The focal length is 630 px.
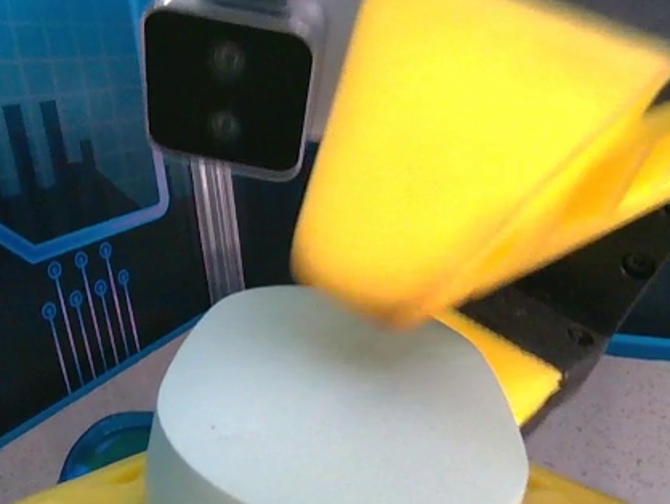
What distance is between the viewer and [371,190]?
63 mm

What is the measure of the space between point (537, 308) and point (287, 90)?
77 mm

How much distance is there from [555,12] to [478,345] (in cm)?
8.0

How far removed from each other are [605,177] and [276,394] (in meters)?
0.04

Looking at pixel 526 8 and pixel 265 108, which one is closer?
pixel 526 8

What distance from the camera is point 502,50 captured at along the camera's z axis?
0.199 ft

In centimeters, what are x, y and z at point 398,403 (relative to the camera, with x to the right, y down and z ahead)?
(0.6, 1.6, 6.4)

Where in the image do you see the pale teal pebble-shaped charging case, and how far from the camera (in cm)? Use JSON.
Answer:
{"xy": [337, 422], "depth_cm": 6.0}

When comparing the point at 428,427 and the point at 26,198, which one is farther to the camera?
the point at 26,198

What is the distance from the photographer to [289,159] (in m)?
0.16

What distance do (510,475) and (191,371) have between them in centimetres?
3.3

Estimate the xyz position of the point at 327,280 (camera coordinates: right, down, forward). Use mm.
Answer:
(-1, 3, 64)

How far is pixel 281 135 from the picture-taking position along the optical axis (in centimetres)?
15.7

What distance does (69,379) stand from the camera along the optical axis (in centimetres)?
66.6

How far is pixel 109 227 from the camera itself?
0.71 metres

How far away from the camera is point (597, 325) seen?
14.1 cm

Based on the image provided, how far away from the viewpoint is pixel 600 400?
553 mm

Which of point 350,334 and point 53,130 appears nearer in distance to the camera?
point 350,334
